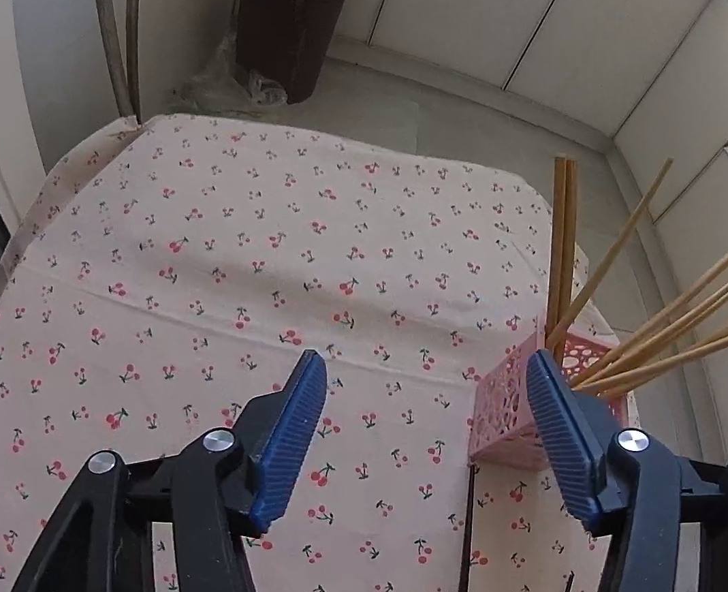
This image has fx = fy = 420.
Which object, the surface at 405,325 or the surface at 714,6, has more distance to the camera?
the surface at 714,6

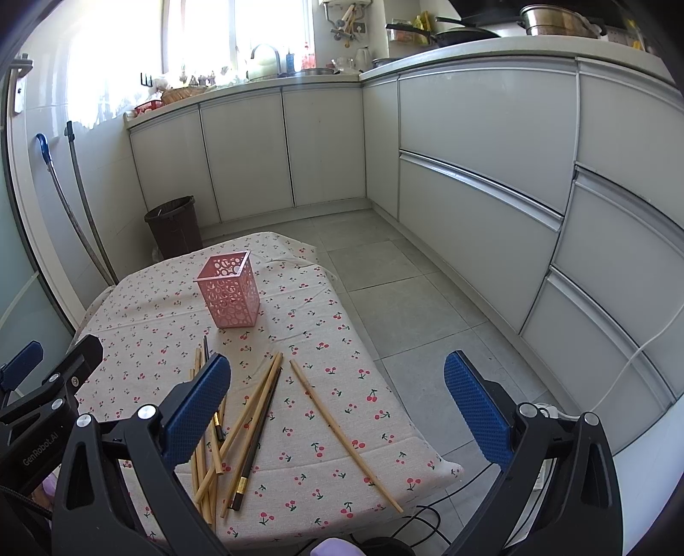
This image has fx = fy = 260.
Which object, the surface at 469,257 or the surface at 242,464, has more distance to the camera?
the surface at 469,257

